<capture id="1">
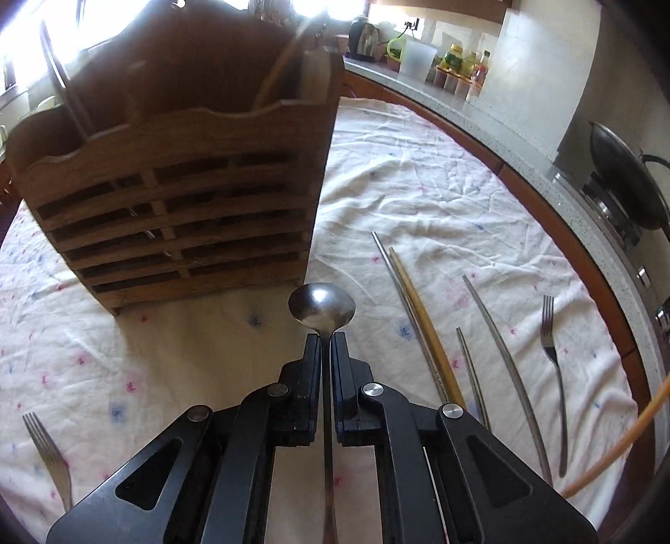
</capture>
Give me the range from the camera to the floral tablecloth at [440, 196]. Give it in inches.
10.7
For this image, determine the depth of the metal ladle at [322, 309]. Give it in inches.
4.8
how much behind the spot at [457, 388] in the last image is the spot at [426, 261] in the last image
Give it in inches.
2.6
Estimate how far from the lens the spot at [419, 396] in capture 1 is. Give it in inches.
5.3
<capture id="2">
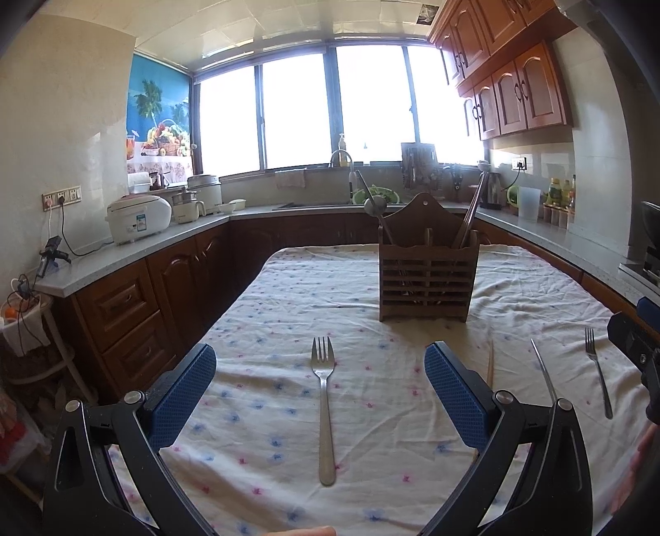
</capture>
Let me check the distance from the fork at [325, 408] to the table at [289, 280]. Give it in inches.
14.0
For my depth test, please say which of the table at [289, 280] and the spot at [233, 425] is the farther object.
table at [289, 280]
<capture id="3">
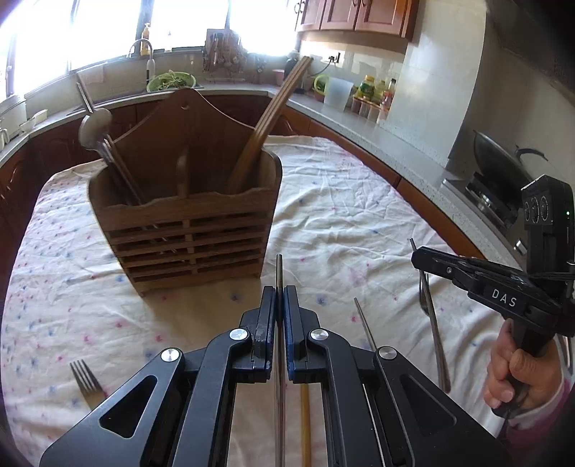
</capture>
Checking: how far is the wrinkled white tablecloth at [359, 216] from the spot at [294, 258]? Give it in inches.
6.5
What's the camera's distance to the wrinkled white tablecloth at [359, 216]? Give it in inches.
14.6
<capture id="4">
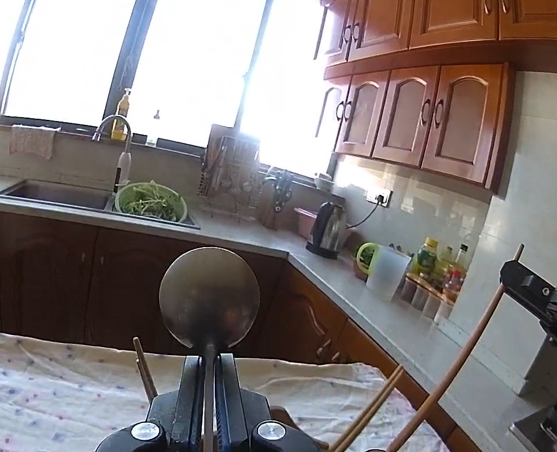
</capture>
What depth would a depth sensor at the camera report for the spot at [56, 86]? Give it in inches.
58.6
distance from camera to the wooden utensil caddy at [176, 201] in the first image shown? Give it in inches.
3.7
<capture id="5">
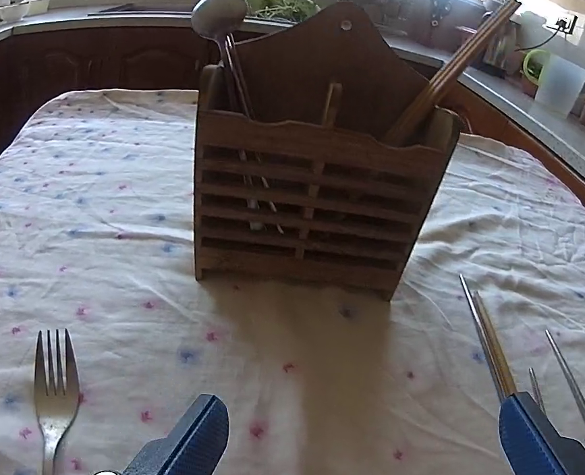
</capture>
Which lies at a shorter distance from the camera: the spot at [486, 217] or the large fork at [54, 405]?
large fork at [54, 405]
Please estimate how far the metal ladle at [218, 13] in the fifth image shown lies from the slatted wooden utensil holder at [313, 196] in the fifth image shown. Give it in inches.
5.1
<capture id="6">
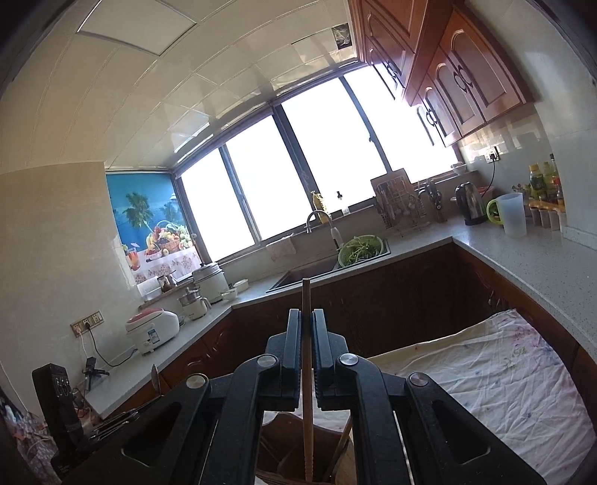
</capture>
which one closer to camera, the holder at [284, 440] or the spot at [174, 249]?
holder at [284, 440]
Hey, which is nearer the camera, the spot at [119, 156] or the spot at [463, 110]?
spot at [463, 110]
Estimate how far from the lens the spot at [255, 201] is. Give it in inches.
83.0
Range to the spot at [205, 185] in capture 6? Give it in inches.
86.7
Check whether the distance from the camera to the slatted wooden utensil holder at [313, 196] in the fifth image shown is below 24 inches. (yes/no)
yes
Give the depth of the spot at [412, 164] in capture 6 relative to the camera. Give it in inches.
63.3
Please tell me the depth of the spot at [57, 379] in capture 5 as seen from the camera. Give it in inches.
7.6
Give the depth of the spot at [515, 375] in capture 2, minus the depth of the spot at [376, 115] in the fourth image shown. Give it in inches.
-48.4
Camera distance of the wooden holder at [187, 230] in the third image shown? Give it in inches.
6.6
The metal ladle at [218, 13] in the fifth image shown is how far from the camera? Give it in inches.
8.9
